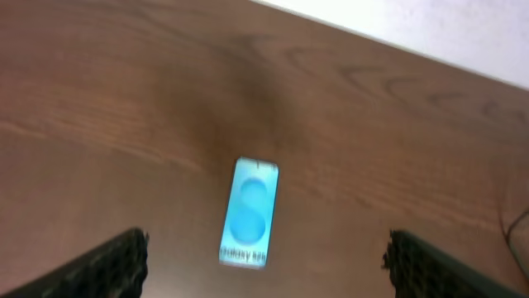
What side-to-side motion aligns the claw with the small rectangular smartphone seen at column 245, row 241?
Answer:
To line the gripper up with the small rectangular smartphone, it needs to move 3 centimeters left.
Give me the range from the camera to the small rectangular smartphone.
Answer:
The scene depth at the small rectangular smartphone is 38 centimeters.
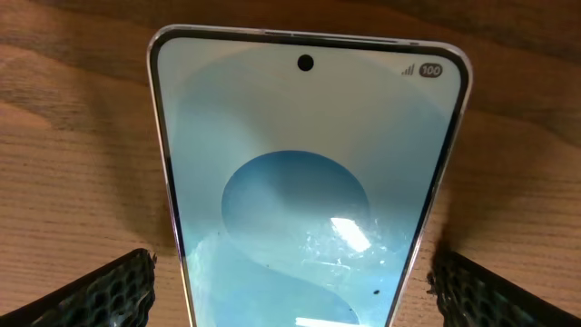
Give me the range from the camera to the small rectangular smartphone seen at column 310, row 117.
Answer:
The scene depth at the small rectangular smartphone is 7 centimeters.
